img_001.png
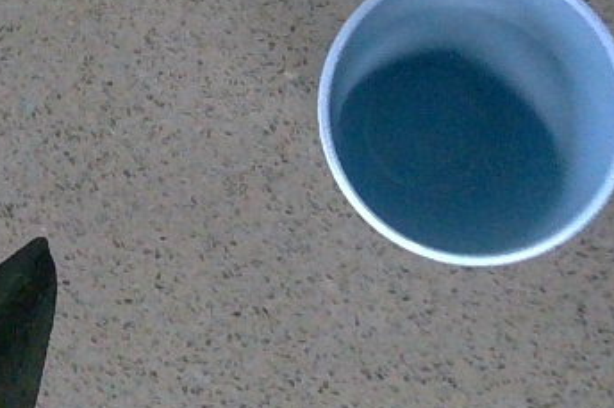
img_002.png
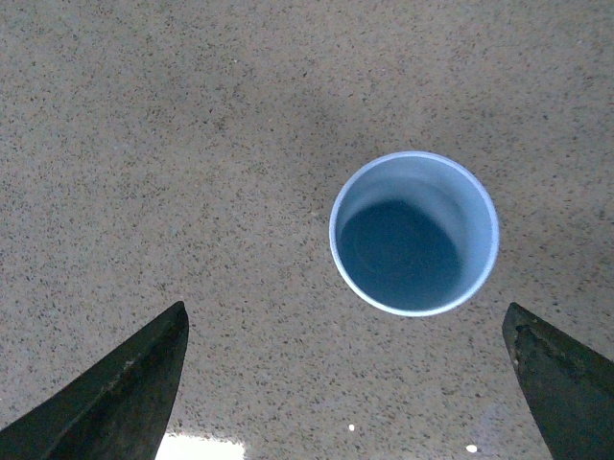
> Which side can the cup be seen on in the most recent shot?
right
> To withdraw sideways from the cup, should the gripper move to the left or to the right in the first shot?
left
